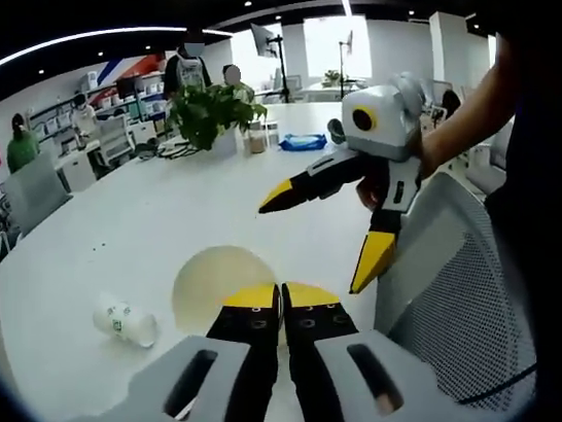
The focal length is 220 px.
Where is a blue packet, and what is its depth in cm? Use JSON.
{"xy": [294, 142], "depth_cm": 80.1}
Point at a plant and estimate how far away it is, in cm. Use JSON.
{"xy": [203, 113], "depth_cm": 67.9}
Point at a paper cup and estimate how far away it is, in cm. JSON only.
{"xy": [118, 319], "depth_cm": 18.4}
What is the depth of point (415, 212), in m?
0.288
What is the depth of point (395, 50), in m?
4.071
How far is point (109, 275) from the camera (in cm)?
31.9
